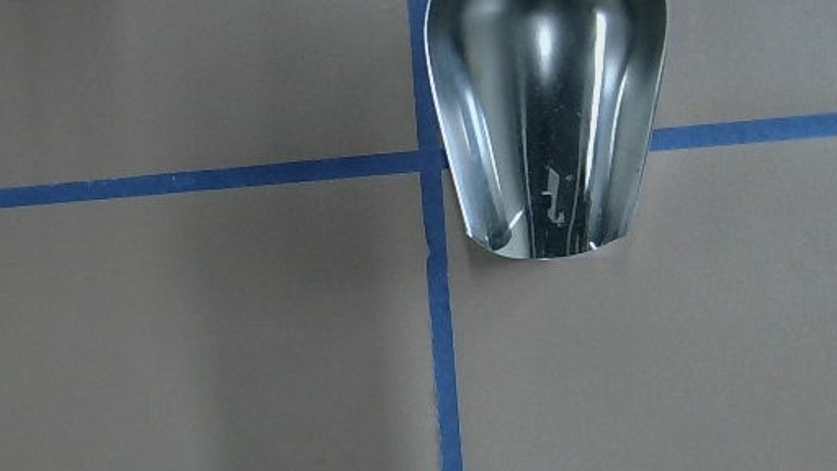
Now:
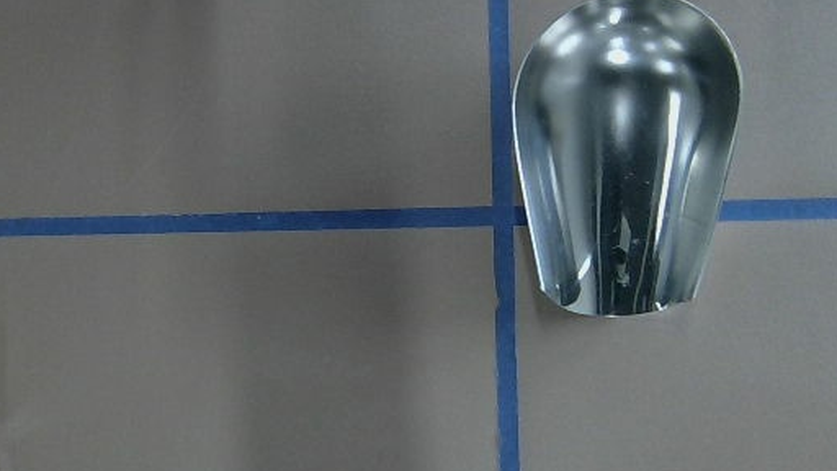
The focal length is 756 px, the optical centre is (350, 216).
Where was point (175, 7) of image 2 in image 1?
out of view
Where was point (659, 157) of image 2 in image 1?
[587, 85]
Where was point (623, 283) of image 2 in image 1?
[558, 223]
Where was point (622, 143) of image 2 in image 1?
[547, 72]
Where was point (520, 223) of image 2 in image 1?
[446, 166]
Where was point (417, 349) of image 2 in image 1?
[348, 306]
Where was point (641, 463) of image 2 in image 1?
[586, 411]
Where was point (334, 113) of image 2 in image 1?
[246, 62]
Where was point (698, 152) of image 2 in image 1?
[627, 77]
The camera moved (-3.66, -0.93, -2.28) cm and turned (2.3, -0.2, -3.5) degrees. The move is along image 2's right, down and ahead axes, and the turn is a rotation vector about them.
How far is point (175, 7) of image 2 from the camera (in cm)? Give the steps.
Same point in image 1: out of view, so can't triangulate
Depth ≈ 41.1 cm
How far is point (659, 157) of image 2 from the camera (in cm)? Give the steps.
Same point in image 1: (587, 85)
Lens distortion: small
Corrected for the turn = (587, 85) rotated by (-2.3, 0.2, 3.5) degrees = (595, 131)
Disparity in x = 595 - 659 = -64 px
Pixels from centre = 595 - 350 = 245 px
Depth = (focal length · move right - pixels from centre · move ahead) / disparity = (756 · (-3.66) - 245 · (-2.28)) / (-64) = (-2766.96 - (-558.6)) / (-64) = -2208.36 / (-64) = 34.5 cm
